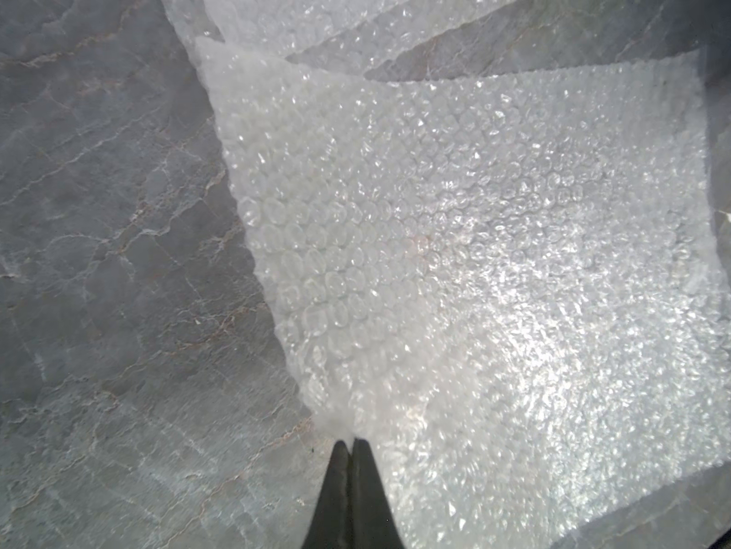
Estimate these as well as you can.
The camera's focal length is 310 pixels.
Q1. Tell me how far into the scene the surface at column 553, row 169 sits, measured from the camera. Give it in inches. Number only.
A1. 7.1

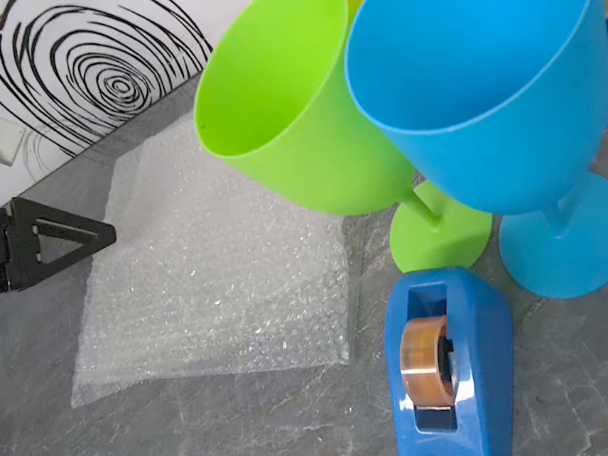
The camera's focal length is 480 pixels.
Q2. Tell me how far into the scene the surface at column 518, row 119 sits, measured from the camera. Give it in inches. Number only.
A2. 4.8

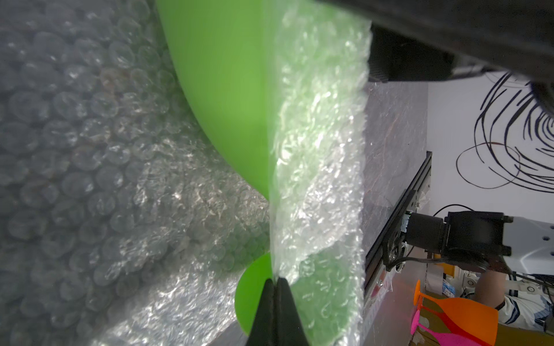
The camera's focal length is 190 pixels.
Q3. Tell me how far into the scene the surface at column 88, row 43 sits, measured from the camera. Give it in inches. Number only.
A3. 3.1

